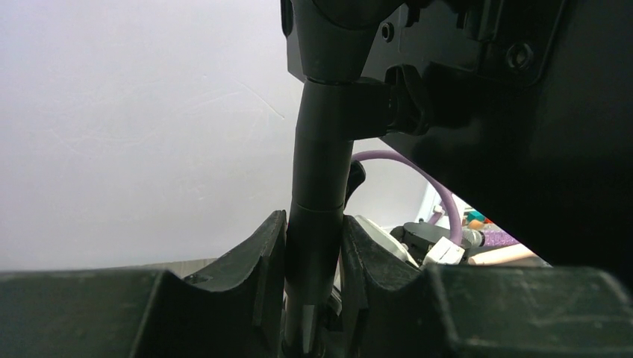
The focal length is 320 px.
* **camera-to-point at (480, 143) distance (metres):** 0.110
* **depth difference (the point at (120, 40) farther than the point at (486, 77)) (metres):** 0.419
* **dist the point at (120, 40) to the point at (154, 57) (metres):** 0.054
* **nearest to cam (the point at (440, 42)|the point at (257, 116)):** point at (440, 42)
* **the point at (154, 57) camera distance (metres):** 0.546
